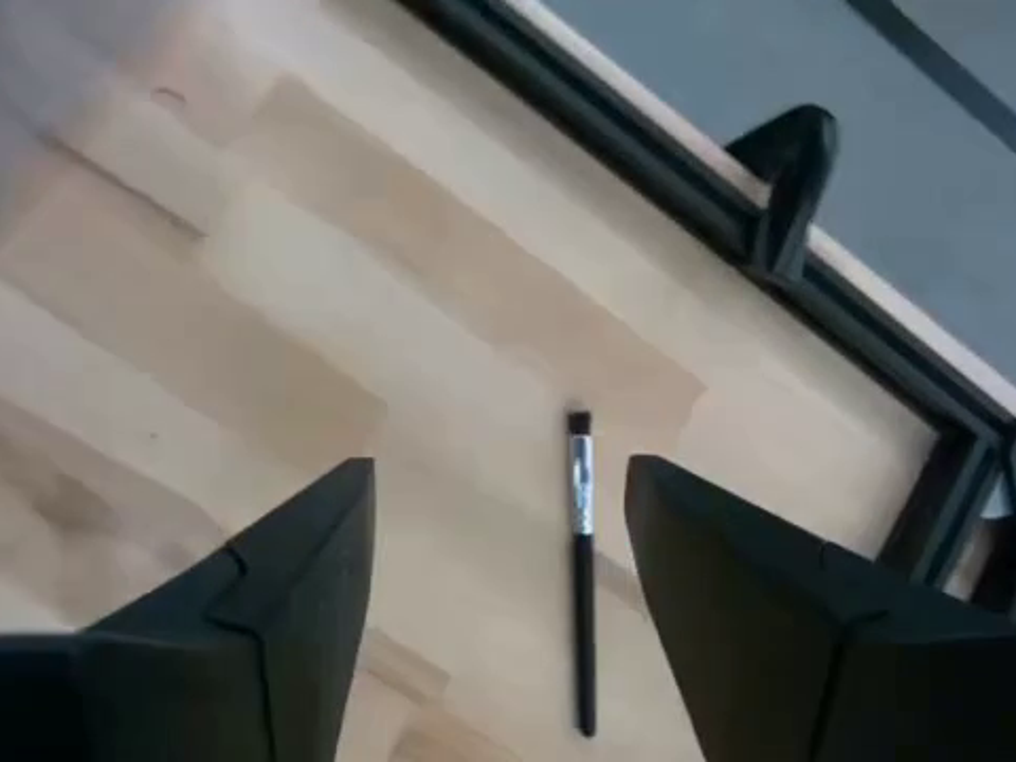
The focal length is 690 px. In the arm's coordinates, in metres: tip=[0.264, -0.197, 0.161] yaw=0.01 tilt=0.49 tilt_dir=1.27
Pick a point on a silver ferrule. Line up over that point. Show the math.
Silver ferrule: at (578, 443)
Spot straight below the gripper: (409, 464)
Gap right in the image ≈ 0.074 m
Gap up in the image ≈ 0.008 m
Image right, in the arm's axes = (cos(yaw), sin(yaw)) = (cos(0.01), sin(0.01)) = (1.000, 0.010)
Image up, in the arm's axes = (-sin(yaw), cos(yaw)) = (-0.010, 1.000)
Move = gap right × image right + gap up × image up = 0.074 × (1.000, 0.010) + 0.008 × (-0.010, 1.000) = (0.074, 0.009) m
Target = tip + move = (0.264, -0.197) + (0.074, 0.009) = (0.338, -0.188) m
Distance to move = √(0.074² + 0.009²) = 0.075 m
Lined up already (within 0.02 m)? 0.075 ≥ 0.02, so no
